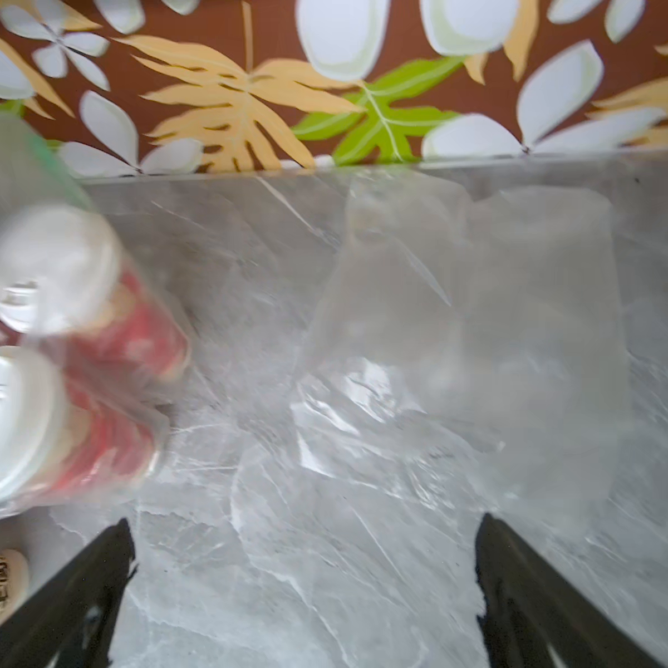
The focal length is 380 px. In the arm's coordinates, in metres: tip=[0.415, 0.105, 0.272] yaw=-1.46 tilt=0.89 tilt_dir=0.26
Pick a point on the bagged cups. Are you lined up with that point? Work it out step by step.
Bagged cups: pixel (39, 358)
Where the gripper would land if it went straight down: (348, 521)
Error right in the image ≈ -0.179 m
Error up in the image ≈ 0.088 m
Image right, in the arm's axes = (cos(yaw), sin(yaw)) = (cos(-1.46), sin(-1.46)) = (0.111, -0.994)
Image up, in the arm's axes = (-sin(yaw), cos(yaw)) = (0.994, 0.111)
Move = error right × image right + error up × image up = -0.179 × (0.111, -0.994) + 0.088 × (0.994, 0.111) = (0.068, 0.188) m
Goal = tip + move = (0.415, 0.105) + (0.068, 0.188) = (0.483, 0.293) m
Distance to move = √(0.068² + 0.188²) = 0.200 m
Lined up (within 0.02 m)? 0.200 ≥ 0.02, so no
